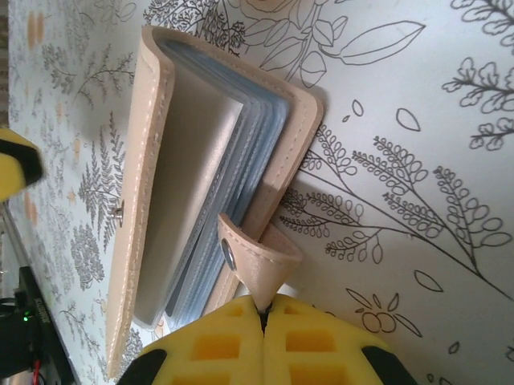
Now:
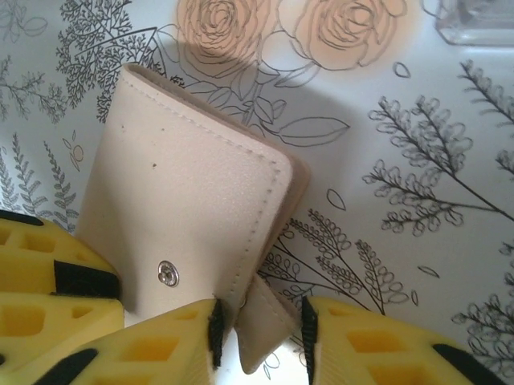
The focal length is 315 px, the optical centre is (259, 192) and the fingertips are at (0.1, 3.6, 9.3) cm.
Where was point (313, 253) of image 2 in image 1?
[380, 189]
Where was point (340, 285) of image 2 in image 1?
[414, 226]
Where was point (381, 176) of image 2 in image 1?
[468, 79]
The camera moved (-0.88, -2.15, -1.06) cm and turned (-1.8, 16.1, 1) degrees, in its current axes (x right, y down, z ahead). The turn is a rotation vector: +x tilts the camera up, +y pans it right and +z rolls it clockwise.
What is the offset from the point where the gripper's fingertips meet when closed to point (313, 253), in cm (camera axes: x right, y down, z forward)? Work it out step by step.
Same point in image 1: (380, 189)
Lens distortion: small
Without the rotation = (380, 189) rotated by (1.8, -16.1, -1) degrees = (286, 178)
Disparity in y = 178 - 253 = -75 px
Pixels from centre = 178 - 192 = -14 px
Depth = (focal length * move down - pixels from centre * move ahead) / disparity = (315 * (-2.15) - (-14) * (-1.06)) / (-75) = (-677.25 - 14.84) / (-75) = -692.09 / (-75) = 9.2 cm
Right of the camera = (x - centre x) * depth / focal length = (313 - 259) * 9.2 / 315 = 1.6 cm
Down from the camera = (y - centre y) * depth / focal length = (253 - 192) * 9.2 / 315 = 1.8 cm
Offset = (right, down, depth) - fingertips = (1.6, 1.8, 9.2) - (0.1, 3.6, 9.3) = (1.5, -1.8, -0.1) cm
Between the fingers? maybe
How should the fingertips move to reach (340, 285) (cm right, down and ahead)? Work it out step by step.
Same point in image 1: (414, 226)
Lens distortion: small
Without the rotation = (414, 226) rotated by (1.8, -16.1, -1) degrees = (315, 212)
Disparity in y = 212 - 285 = -73 px
Pixels from centre = 212 - 192 = 20 px
Depth = (focal length * move down - pixels from centre * move ahead) / disparity = (315 * (-2.15) - 20 * (-1.06)) / (-73) = (-677.25 - (-21.2)) / (-73) = -656.05 / (-73) = 9.0 cm
Right of the camera = (x - centre x) * depth / focal length = (340 - 259) * 9.0 / 315 = 2.3 cm
Down from the camera = (y - centre y) * depth / focal length = (285 - 192) * 9.0 / 315 = 2.7 cm
Offset = (right, down, depth) - fingertips = (2.3, 2.7, 9.0) - (0.1, 3.6, 9.3) = (2.2, -0.9, -0.3) cm
Between the fingers? maybe
